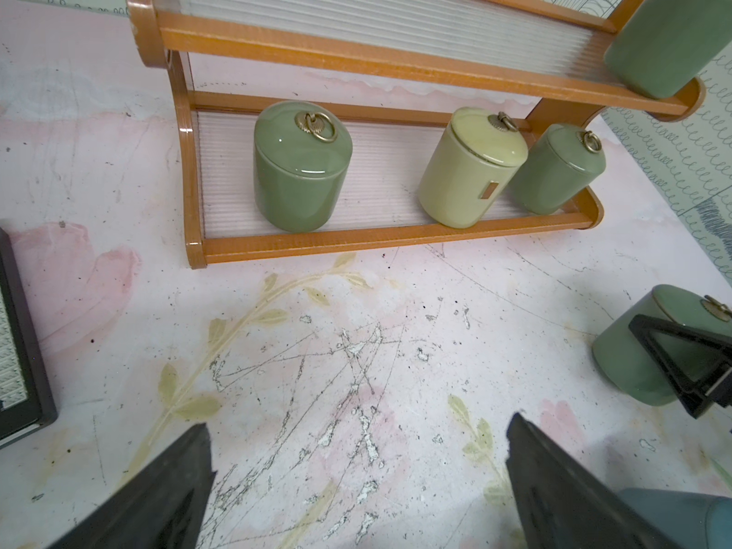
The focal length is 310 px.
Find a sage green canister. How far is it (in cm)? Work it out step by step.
Position in the image: (302, 138)
Opposite edges: (254, 166), (347, 166)
Size in the image = 347 − 254 = 93 px
True size ≈ 6.9 cm
Depth = focal length × true size ÷ size in the image = 310 × 6.9 ÷ 93 = 23.0 cm
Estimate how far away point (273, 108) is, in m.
0.23
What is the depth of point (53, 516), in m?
0.18
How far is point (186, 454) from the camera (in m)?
0.08
